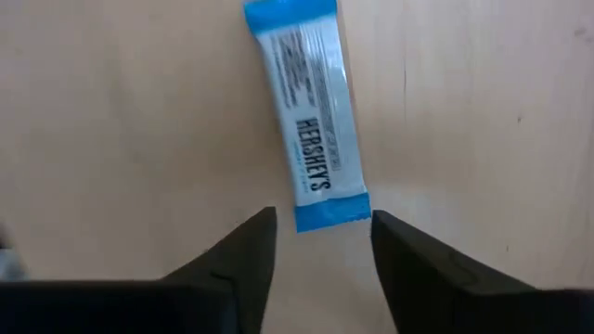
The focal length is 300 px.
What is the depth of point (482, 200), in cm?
13.4
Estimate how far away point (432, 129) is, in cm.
12.7
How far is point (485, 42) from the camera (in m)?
0.116
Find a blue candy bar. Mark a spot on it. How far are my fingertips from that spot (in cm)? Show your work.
Where the fingertips would meet: pixel (329, 219), depth ≈ 10.9 cm
Blue candy bar: pixel (311, 115), depth ≈ 11.8 cm
Ahead = object depth - fingertip depth = 11.8 - 10.9 = 0.9 cm
Right of the fingertips ≈ -0.6 cm
Down from the fingertips ≈ -3.9 cm
Total distance = √(ahead² + right² + down²) = √(0.9² + (-0.6)² + (-3.9)²) = 4.0 cm
